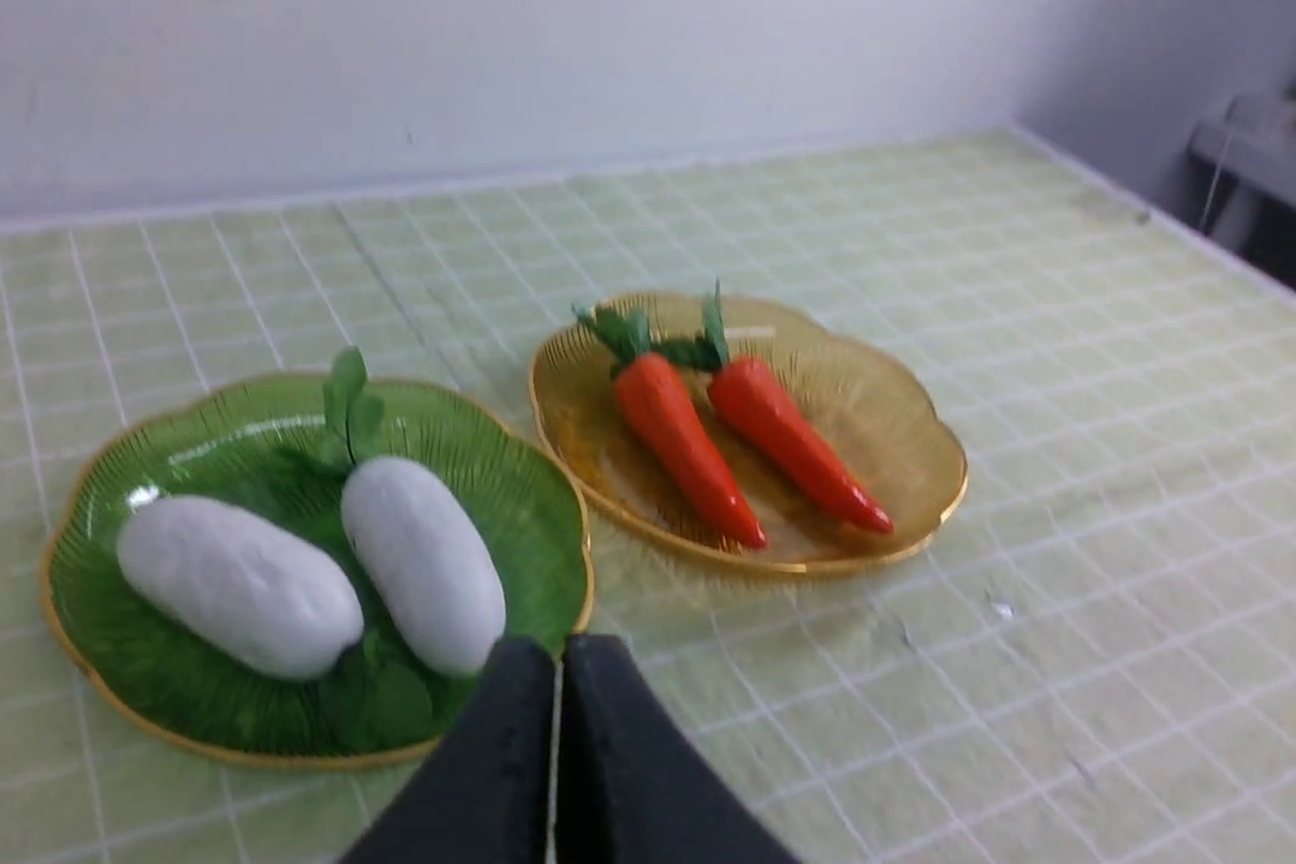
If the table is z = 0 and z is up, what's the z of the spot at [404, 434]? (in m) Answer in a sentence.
It's 0.028 m up.
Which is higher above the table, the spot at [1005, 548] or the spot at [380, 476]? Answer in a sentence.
The spot at [380, 476] is higher.
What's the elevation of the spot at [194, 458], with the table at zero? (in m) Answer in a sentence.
Its height is 0.027 m.
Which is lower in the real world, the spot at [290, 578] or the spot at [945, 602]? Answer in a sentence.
The spot at [945, 602] is lower.
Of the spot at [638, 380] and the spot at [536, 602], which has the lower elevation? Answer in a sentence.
The spot at [536, 602] is lower.
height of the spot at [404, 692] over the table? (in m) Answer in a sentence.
It's 0.040 m up.
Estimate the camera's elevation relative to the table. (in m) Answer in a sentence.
The camera is at 0.404 m.
